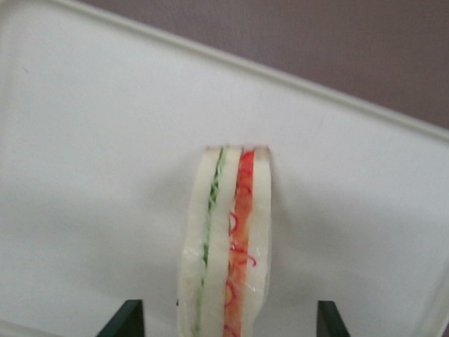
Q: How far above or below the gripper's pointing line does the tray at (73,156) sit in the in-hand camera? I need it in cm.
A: Up by 7 cm
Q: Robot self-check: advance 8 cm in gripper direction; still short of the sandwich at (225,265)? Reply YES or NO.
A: NO
